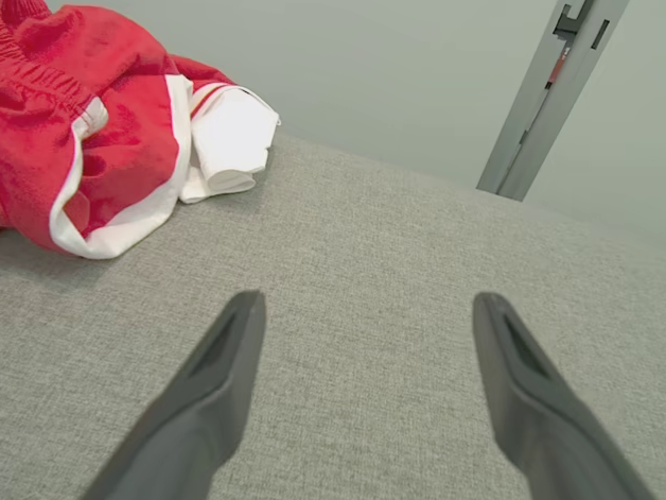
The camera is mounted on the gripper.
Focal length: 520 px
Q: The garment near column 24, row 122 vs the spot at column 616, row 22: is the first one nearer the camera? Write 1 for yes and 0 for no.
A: 1
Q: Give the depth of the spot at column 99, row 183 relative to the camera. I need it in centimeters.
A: 25.3 centimeters
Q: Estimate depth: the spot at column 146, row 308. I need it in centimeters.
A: 23.7 centimeters
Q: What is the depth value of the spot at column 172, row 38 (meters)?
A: 0.686 meters
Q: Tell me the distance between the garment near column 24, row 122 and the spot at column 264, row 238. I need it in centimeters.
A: 12.7 centimeters
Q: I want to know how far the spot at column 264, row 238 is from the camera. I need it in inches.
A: 11.8 inches
